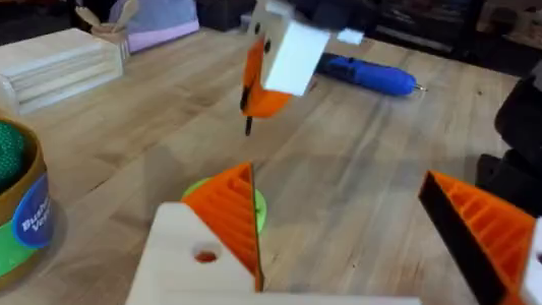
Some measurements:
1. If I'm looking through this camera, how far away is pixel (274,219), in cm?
Roughly 39.3 cm from the viewpoint.
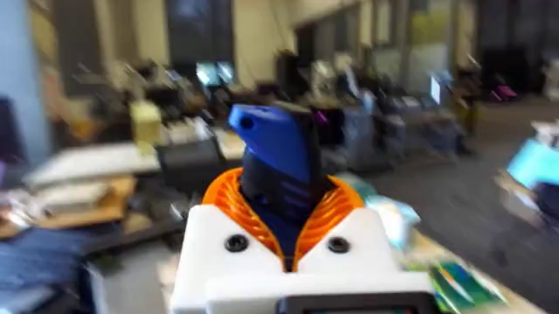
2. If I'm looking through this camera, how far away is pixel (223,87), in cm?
Roughly 516.9 cm from the viewpoint.
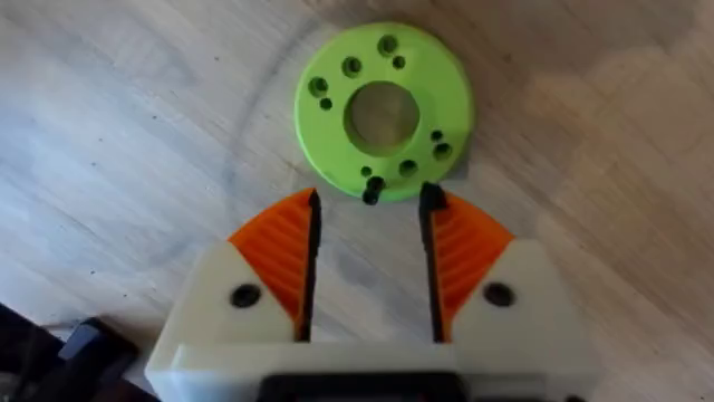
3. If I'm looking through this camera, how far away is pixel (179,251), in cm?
Roughly 26.7 cm from the viewpoint.
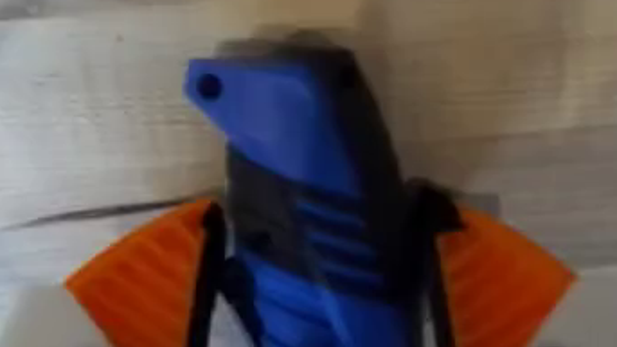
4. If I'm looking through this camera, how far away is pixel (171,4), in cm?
Roughly 19.4 cm from the viewpoint.
